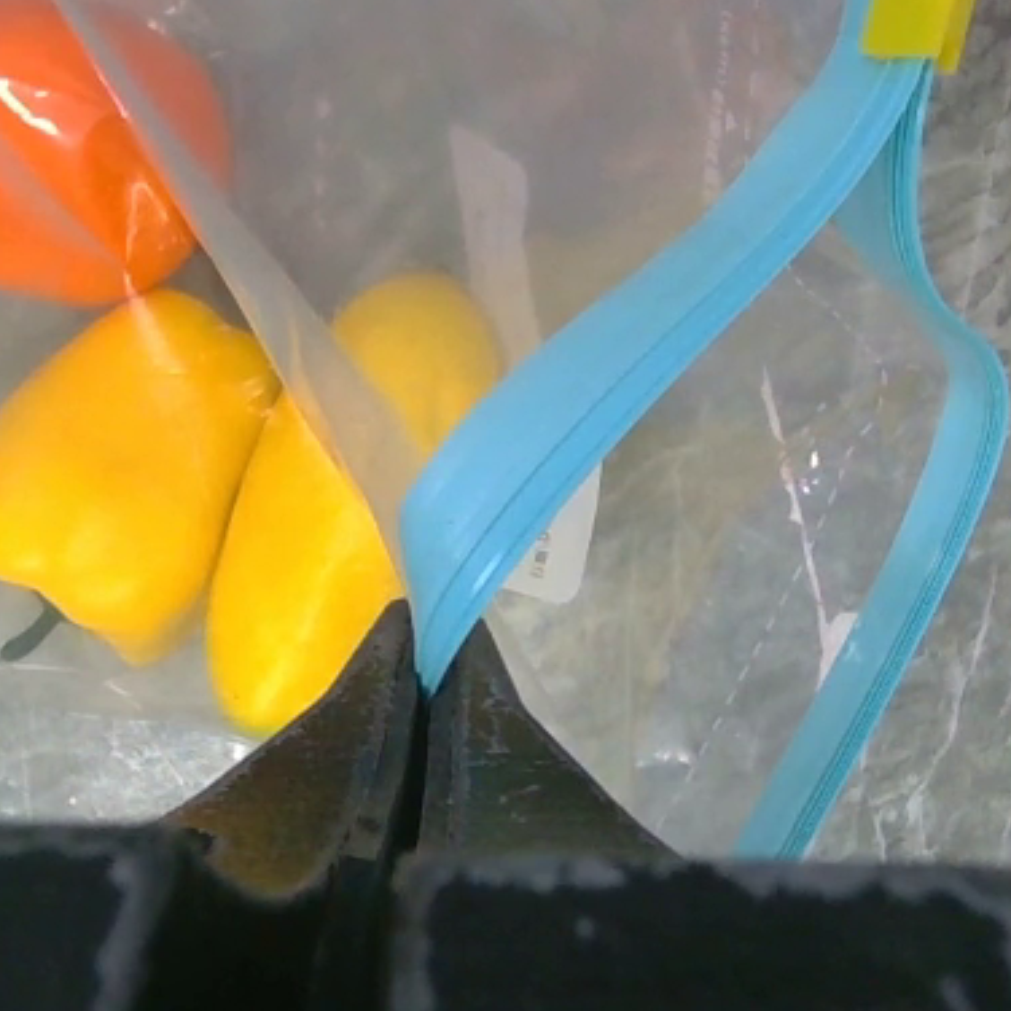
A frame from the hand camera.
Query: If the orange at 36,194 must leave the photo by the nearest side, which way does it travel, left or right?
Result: Left.
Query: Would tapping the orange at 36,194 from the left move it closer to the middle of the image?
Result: Yes.
